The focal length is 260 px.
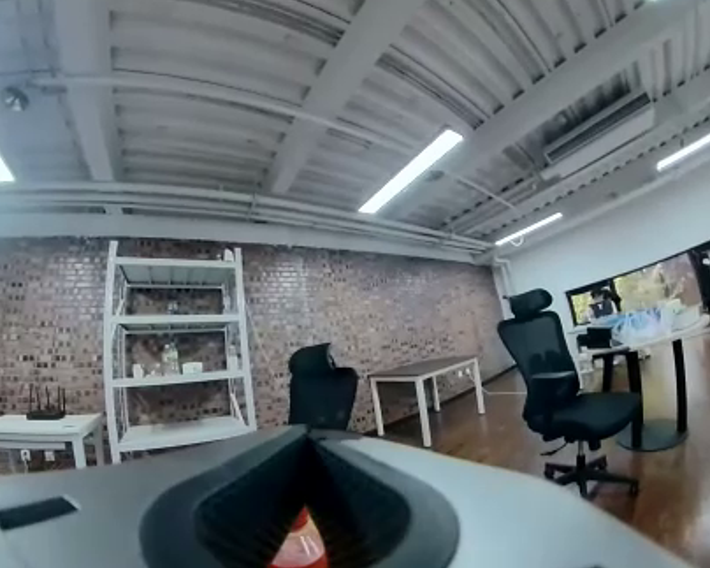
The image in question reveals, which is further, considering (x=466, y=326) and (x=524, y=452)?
(x=466, y=326)

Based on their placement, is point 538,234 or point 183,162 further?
point 538,234

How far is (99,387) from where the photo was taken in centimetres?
143.3

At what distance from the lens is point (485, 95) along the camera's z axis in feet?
6.50

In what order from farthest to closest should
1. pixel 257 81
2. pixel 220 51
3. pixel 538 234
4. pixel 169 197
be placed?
pixel 538 234
pixel 169 197
pixel 257 81
pixel 220 51

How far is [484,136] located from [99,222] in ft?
12.25

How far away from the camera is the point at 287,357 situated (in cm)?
247.0

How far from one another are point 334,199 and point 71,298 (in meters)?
2.98

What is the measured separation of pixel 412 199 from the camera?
323.4cm

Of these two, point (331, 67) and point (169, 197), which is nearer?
point (331, 67)

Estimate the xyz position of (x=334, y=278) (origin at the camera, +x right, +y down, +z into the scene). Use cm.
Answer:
(-23.3, -6.3, 309.1)

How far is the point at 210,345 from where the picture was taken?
6.835ft

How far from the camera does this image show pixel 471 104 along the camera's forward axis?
6.792ft

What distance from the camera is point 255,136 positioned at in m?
1.97

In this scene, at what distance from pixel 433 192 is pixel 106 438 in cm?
403.2

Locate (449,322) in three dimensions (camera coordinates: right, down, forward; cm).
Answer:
(146.8, 59.1, 406.6)

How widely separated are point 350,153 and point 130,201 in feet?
6.77

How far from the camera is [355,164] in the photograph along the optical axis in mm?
2651

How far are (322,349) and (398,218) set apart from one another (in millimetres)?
2636

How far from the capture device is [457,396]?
3.70 meters

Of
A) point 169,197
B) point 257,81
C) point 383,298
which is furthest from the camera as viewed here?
point 383,298

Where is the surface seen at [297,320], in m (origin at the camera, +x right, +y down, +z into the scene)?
(-0.584, 0.383, 2.660)

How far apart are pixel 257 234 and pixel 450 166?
217.6 centimetres
